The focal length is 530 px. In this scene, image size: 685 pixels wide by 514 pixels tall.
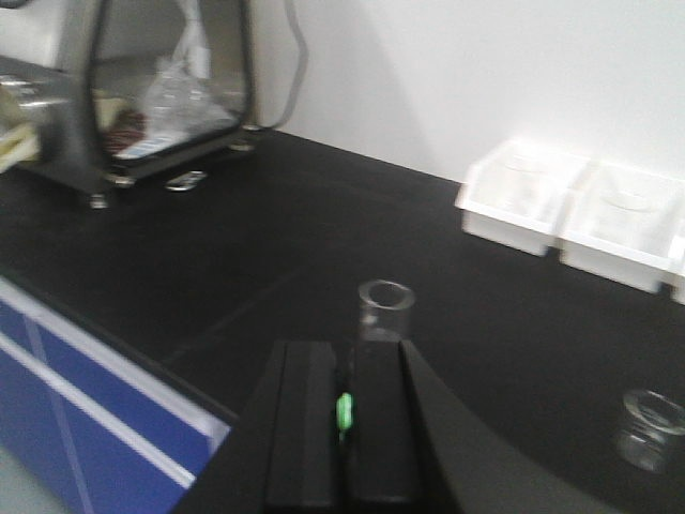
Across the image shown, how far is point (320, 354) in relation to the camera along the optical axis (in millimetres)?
112

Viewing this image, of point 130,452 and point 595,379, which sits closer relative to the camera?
point 595,379

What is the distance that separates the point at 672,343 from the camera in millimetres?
705

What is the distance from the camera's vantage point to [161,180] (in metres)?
1.031

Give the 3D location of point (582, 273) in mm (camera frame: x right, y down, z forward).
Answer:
(383, 54, 840)

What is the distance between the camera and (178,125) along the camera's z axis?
3.416ft

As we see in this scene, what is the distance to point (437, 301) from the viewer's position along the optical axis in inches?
29.84

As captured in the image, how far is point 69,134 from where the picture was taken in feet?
2.904

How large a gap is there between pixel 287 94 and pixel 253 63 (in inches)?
5.20

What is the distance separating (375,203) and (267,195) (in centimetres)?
20.9

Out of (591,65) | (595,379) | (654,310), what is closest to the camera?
(595,379)

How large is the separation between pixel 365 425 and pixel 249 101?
3.829 ft

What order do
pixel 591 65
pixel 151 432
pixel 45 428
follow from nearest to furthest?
pixel 151 432
pixel 591 65
pixel 45 428

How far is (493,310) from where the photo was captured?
29.36 inches

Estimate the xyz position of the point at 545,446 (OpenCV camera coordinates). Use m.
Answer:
(0.210, 0.212, 0.546)

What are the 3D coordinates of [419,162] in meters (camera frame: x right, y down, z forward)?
(0.171, -0.169, 1.154)

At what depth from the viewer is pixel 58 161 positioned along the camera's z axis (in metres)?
0.925

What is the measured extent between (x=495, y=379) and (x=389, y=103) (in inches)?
27.28

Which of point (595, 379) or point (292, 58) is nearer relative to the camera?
point (595, 379)

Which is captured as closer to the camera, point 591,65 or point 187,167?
point 591,65

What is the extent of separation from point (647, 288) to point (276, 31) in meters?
0.931

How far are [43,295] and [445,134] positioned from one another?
78.2 centimetres

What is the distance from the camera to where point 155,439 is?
0.701 meters
